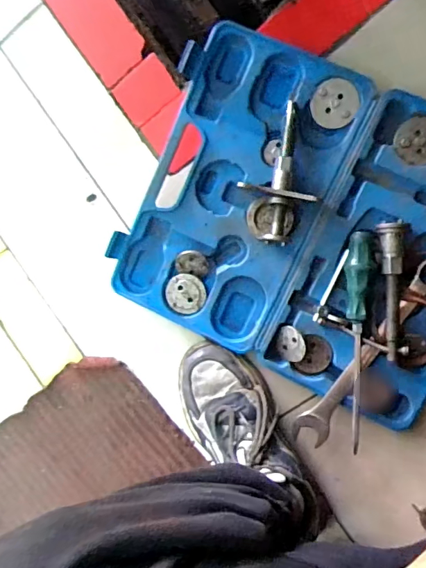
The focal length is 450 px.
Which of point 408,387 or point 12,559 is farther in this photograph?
point 408,387

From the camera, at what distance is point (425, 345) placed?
49.4 cm

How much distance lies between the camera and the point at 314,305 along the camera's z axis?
51.7cm

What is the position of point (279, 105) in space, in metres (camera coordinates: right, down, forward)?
(0.076, -0.205, 0.514)

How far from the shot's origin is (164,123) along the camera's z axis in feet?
1.819

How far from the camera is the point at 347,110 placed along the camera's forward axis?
498 millimetres

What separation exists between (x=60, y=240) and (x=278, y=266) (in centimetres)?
40.4

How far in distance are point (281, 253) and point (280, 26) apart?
0.262 meters

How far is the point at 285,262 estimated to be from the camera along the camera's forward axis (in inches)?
20.57

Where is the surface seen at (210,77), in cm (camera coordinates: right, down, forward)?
(-0.3, -23.8, 51.4)

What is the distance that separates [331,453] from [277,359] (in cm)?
12.6

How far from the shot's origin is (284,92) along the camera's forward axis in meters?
0.510

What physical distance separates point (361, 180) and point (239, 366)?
0.836ft

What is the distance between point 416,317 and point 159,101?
1.307ft

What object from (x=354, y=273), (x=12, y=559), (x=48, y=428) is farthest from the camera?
(x=48, y=428)

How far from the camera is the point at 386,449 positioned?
1.745ft

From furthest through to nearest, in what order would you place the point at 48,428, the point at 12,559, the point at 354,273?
1. the point at 48,428
2. the point at 354,273
3. the point at 12,559

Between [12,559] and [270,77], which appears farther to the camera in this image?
[270,77]

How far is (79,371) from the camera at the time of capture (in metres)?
0.569

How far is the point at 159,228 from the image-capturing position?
555 millimetres

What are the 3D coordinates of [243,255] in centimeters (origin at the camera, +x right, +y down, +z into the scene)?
(3.7, -3.5, 53.6)

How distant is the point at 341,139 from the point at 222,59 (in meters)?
0.164
